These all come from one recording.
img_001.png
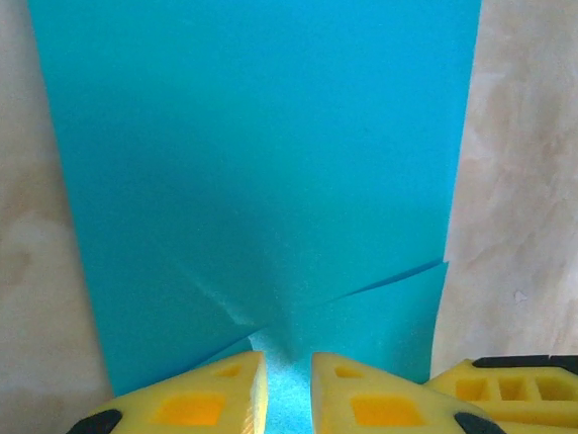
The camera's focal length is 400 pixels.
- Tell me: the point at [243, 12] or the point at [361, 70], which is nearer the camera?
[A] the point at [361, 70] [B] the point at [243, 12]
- [B]
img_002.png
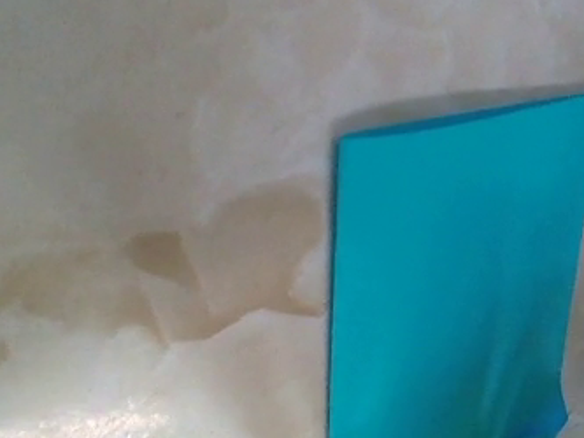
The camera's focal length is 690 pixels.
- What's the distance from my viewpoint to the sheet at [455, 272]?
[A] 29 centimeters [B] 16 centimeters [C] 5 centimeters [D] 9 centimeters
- [B]
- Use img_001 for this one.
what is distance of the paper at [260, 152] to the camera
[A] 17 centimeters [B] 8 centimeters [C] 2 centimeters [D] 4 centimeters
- [B]
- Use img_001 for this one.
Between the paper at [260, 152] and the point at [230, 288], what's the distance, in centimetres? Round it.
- 3 centimeters.
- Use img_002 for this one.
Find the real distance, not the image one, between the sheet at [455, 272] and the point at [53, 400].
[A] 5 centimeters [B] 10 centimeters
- [B]
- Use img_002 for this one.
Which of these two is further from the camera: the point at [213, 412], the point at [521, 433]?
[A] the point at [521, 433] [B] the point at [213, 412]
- [A]
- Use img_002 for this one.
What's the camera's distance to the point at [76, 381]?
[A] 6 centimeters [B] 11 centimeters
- [B]
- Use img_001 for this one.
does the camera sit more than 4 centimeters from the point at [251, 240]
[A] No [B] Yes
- [B]
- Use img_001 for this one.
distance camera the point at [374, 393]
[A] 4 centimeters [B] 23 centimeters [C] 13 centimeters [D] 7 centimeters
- [D]
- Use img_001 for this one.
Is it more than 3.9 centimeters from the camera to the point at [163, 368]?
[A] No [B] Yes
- [B]
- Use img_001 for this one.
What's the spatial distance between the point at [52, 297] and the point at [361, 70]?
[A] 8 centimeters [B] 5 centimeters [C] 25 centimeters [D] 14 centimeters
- [A]
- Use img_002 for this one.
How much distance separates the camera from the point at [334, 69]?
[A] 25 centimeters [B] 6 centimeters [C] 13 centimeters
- [C]
